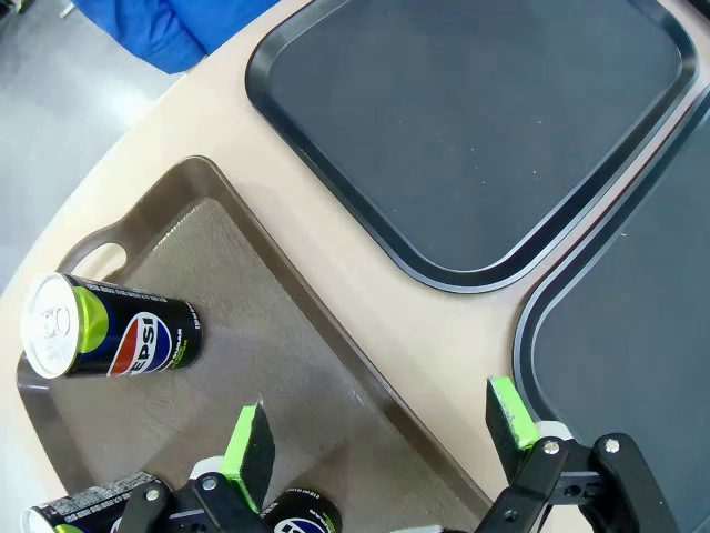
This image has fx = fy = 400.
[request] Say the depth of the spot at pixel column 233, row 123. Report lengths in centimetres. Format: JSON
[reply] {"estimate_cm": 28.4}
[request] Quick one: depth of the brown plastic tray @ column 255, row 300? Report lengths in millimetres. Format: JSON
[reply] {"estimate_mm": 257}
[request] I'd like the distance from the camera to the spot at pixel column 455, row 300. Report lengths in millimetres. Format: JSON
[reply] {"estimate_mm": 239}
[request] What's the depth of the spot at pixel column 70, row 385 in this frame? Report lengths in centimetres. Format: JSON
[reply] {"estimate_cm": 27.7}
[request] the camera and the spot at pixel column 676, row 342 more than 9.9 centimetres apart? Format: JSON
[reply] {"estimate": true}
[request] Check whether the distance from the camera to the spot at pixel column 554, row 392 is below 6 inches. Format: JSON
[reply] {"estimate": false}
